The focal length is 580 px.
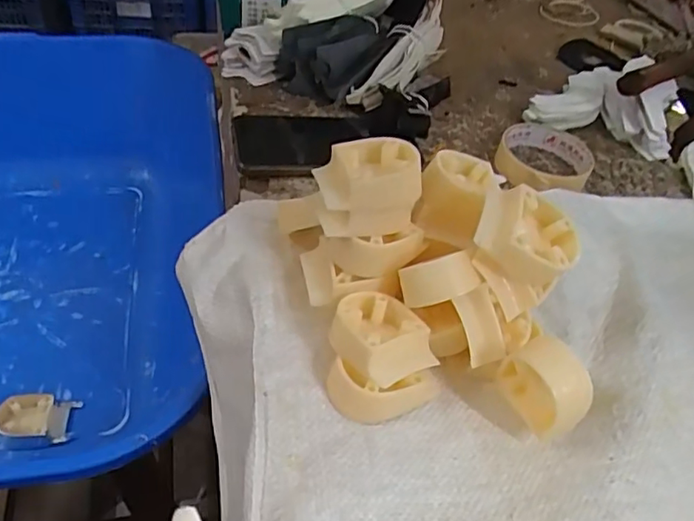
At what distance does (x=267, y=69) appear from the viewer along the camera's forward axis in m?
0.594

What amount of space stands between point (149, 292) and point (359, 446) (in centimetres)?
45.8

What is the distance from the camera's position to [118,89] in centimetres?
79.3

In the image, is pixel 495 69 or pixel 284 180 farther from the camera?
pixel 495 69

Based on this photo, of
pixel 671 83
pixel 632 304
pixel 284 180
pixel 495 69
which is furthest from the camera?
pixel 495 69

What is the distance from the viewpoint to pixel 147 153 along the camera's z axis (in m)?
0.837

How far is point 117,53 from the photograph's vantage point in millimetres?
752

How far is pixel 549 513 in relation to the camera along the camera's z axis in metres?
0.310

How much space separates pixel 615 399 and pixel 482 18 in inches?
24.44

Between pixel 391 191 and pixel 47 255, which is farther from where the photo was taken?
pixel 47 255

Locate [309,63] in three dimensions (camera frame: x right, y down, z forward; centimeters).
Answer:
(-3.6, -19.0, 55.9)

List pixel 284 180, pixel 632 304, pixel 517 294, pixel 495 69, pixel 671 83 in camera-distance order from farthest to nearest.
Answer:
pixel 495 69
pixel 671 83
pixel 284 180
pixel 632 304
pixel 517 294

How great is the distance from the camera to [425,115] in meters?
0.555

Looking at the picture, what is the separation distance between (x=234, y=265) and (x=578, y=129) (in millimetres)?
414

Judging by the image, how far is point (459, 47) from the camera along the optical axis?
28.65 inches

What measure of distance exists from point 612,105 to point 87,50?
25.50 inches

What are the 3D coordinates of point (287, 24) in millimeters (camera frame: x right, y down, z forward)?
(-58, -231, 569)

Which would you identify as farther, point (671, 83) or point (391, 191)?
point (671, 83)

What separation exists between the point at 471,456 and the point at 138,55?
2.157 ft

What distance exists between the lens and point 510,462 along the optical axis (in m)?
0.335

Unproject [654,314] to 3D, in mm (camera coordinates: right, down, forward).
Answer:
(220, 39, 417)

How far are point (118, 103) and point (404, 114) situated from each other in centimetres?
46.3

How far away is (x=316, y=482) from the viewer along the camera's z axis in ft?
1.006
